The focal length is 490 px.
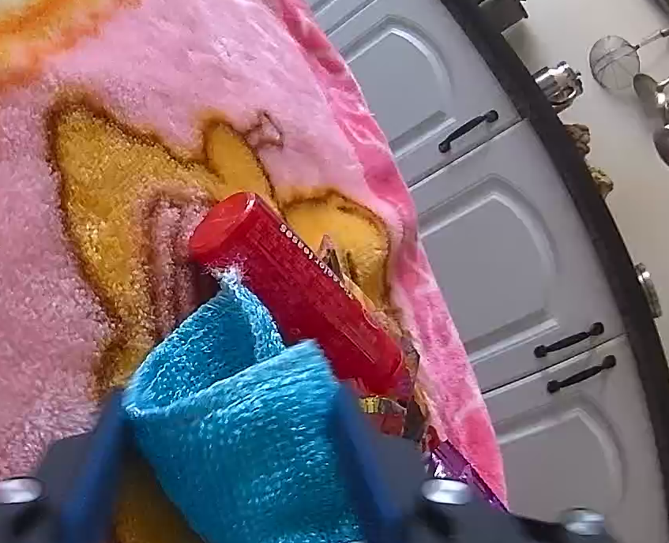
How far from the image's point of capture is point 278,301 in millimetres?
147

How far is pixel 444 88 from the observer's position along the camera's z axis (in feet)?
2.79

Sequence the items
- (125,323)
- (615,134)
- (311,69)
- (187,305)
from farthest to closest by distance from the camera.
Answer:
(615,134)
(311,69)
(187,305)
(125,323)

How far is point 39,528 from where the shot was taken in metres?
0.06

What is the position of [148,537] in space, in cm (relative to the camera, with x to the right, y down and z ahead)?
(-4.3, 6.7, 10.2)

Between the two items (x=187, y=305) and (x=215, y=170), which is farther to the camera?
(x=215, y=170)

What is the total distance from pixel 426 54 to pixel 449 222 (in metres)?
0.33

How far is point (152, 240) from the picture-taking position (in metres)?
0.15

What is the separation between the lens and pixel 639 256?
112.1cm

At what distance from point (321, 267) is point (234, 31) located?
195mm

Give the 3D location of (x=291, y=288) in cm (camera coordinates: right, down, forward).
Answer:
(-1.3, 0.5, 14.9)

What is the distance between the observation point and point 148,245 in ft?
0.48

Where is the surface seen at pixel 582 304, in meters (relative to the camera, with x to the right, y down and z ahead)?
(0.413, 0.049, 0.726)

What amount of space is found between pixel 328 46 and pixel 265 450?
0.38 meters

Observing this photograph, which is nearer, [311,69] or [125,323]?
[125,323]

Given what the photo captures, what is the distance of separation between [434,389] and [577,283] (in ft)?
1.85

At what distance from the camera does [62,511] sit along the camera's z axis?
65 mm

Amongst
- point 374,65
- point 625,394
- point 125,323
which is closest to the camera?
point 125,323

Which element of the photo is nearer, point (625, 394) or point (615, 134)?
point (625, 394)

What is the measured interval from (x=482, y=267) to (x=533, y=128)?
0.26 m

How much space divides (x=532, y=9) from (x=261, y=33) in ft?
4.32

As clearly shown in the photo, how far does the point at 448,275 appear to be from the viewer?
85.2 centimetres

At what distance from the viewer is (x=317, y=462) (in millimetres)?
112
